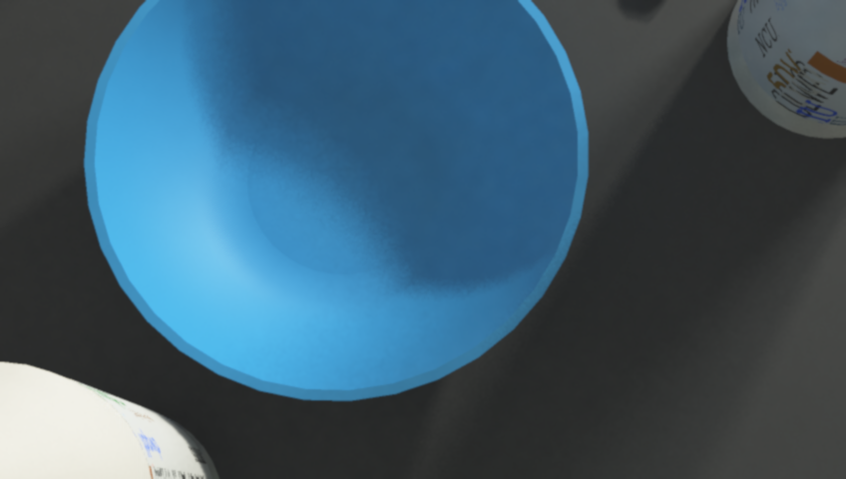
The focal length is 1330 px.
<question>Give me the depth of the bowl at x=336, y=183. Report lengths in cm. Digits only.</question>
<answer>42.2</answer>
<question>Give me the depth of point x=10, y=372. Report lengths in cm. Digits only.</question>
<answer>28.3</answer>
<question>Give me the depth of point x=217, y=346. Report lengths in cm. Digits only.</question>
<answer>38.3</answer>
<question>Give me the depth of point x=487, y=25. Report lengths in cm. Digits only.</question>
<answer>41.0</answer>
